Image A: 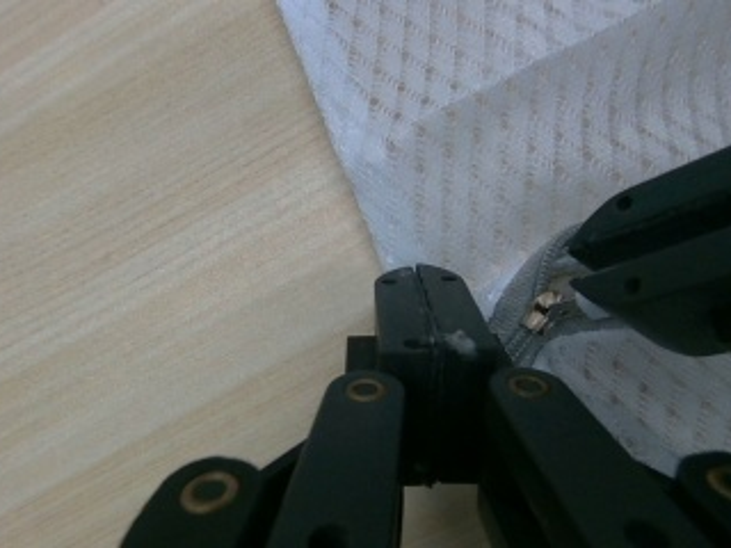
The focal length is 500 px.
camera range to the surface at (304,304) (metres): 0.12
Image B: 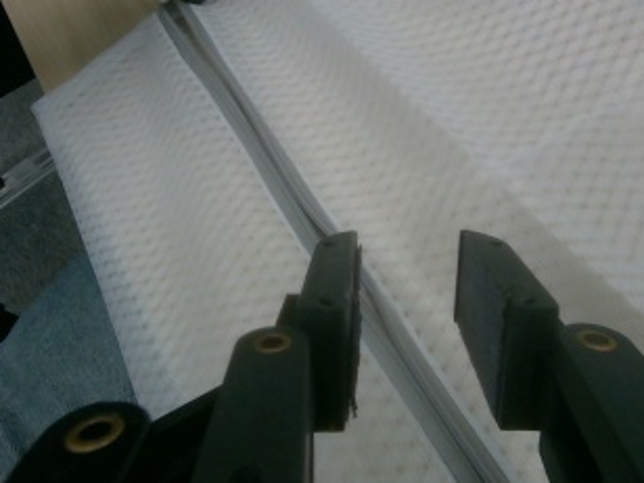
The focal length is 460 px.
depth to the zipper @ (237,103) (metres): 0.22
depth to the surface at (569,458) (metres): 0.06
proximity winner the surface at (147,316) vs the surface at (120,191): surface at (147,316)
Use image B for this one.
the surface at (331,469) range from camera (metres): 0.15
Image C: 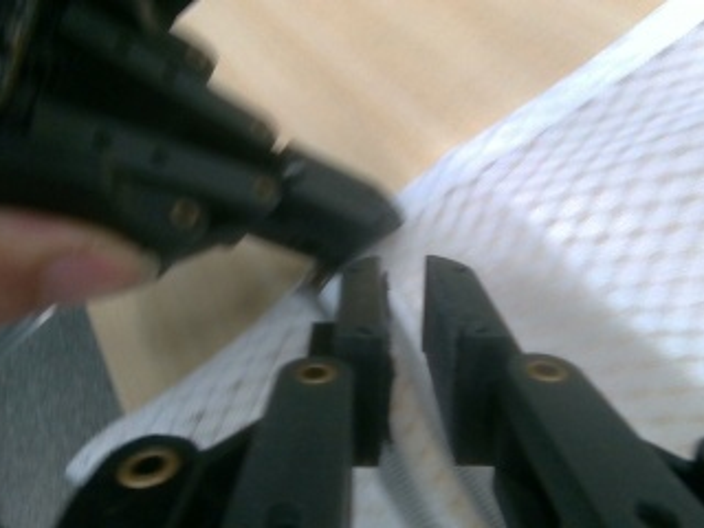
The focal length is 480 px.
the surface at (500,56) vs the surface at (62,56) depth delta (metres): 0.08
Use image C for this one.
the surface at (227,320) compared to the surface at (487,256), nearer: surface at (487,256)
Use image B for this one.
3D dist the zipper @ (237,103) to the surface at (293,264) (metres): 0.09
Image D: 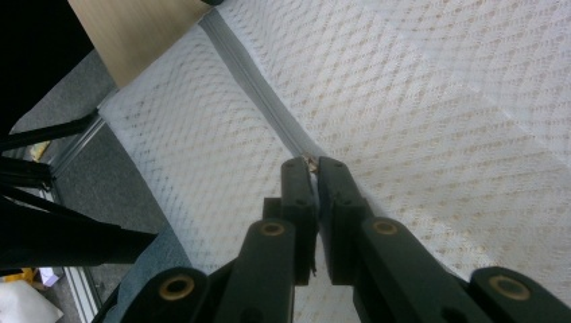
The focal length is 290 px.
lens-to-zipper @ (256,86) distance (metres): 0.16
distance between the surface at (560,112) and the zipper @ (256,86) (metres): 0.14
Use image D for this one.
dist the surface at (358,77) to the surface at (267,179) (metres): 0.07
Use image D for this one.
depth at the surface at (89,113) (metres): 1.17
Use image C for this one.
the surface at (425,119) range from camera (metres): 0.16
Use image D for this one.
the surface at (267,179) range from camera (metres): 0.15
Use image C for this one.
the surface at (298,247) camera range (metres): 0.13
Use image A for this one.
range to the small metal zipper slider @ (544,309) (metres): 0.10
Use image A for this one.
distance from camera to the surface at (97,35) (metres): 0.13
